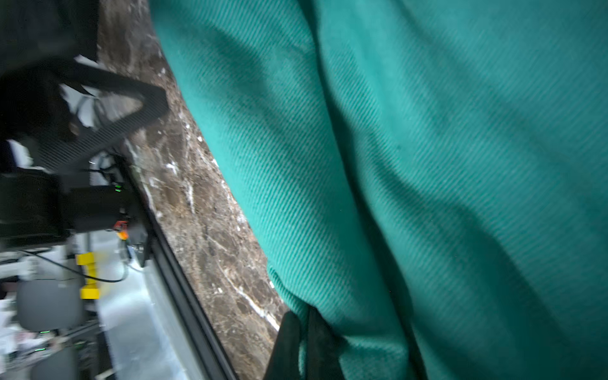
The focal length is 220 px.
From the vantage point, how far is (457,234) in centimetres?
6.6

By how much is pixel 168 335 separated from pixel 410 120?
0.336 metres

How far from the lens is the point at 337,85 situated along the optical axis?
84 millimetres

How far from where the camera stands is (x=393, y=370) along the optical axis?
0.078 meters

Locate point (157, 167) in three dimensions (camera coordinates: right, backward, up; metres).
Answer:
(-0.179, -0.260, 0.025)

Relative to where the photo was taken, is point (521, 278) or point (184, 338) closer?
point (521, 278)

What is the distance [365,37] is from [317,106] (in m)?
0.026

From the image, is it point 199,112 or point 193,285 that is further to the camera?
point 193,285

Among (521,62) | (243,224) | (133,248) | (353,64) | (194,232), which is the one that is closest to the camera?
(521,62)

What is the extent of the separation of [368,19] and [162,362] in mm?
401

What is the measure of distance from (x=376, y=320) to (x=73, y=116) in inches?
7.71

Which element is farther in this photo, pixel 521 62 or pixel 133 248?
pixel 133 248

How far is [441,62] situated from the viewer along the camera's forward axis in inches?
2.46

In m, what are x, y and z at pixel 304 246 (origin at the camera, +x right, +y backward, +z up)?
(0.000, -0.076, -0.019)

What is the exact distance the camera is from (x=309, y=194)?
0.076m

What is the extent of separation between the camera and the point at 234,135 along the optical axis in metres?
0.081

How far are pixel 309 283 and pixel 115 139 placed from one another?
145 millimetres

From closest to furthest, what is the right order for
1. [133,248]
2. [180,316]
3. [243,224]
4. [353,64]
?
[353,64] < [243,224] < [180,316] < [133,248]

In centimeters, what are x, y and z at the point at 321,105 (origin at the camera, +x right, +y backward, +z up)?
(0.6, -8.1, 2.9)

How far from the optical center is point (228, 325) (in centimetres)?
18.5

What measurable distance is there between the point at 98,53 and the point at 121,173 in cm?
22.3

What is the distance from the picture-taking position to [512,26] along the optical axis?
0.184 feet

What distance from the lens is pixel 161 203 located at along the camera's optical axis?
10.26 inches
